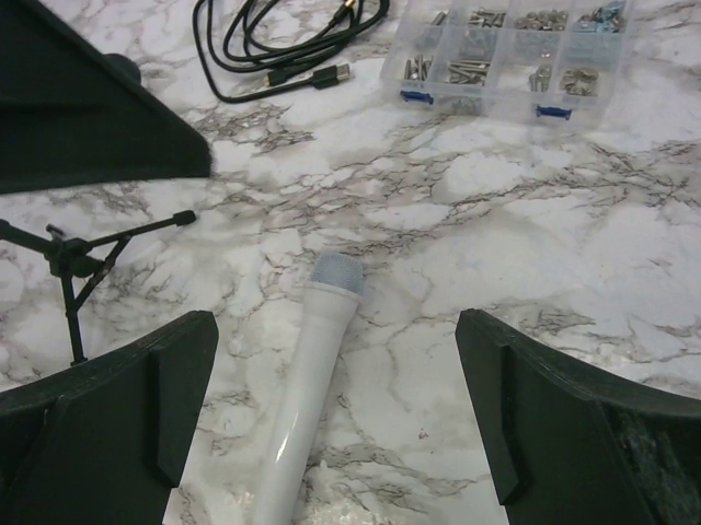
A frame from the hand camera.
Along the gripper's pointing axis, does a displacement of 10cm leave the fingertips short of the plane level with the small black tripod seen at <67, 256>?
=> yes
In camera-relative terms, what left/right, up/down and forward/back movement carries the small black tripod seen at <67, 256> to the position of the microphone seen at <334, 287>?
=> 25.7cm right / 2.5cm down / 6.7cm back
